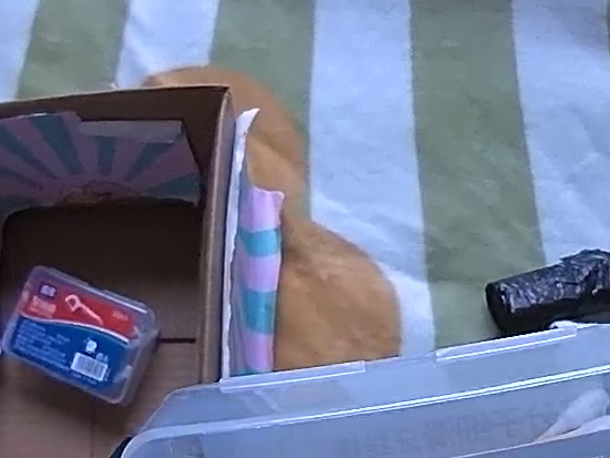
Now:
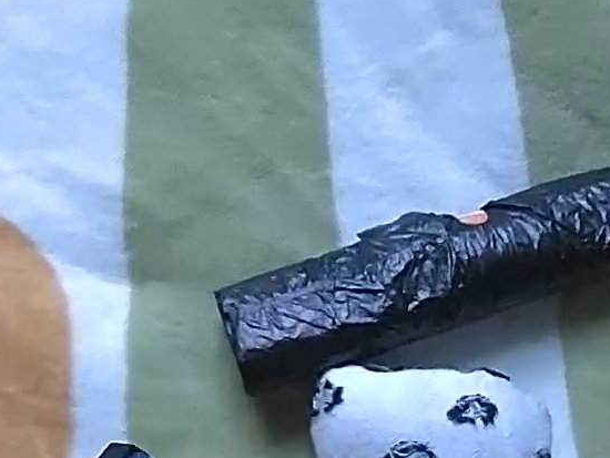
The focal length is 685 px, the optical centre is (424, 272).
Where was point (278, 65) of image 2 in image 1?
[506, 167]
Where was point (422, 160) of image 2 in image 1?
[586, 224]
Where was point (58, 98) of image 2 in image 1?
[378, 173]
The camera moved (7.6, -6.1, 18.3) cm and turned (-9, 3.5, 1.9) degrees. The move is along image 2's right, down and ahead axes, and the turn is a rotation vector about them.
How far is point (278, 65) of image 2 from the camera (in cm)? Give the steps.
Same point in image 1: (506, 167)
Lens distortion: too large to triangulate
Estimated depth ≈ 23.4 cm
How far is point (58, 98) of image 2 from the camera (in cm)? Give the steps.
Same point in image 1: (378, 173)
Lens distortion: too large to triangulate
Estimated depth ≈ 21.5 cm
